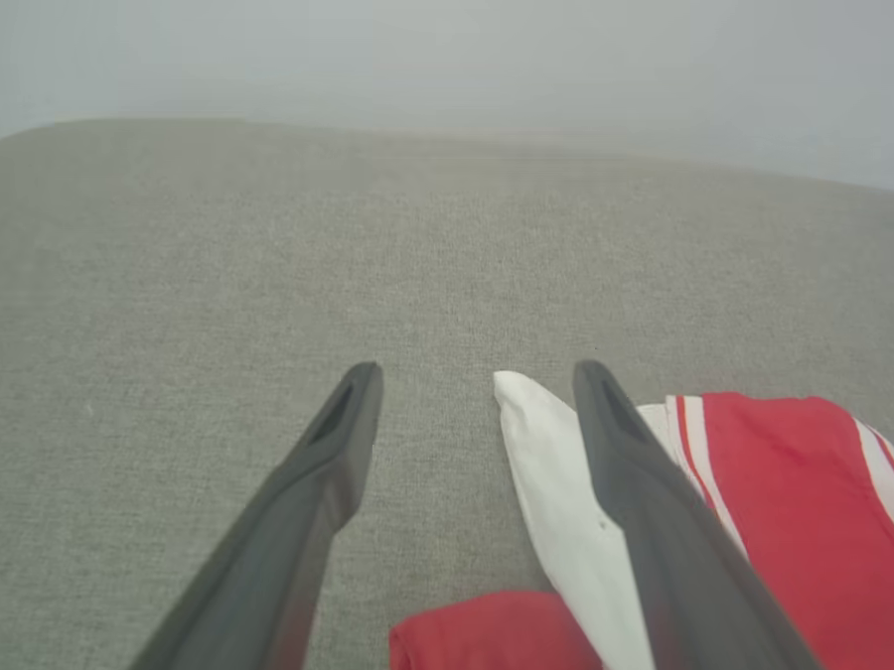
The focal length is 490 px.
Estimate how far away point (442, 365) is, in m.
0.245
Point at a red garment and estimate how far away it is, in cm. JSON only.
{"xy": [493, 653], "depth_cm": 16.9}
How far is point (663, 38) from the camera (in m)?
0.451
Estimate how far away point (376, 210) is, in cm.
31.7
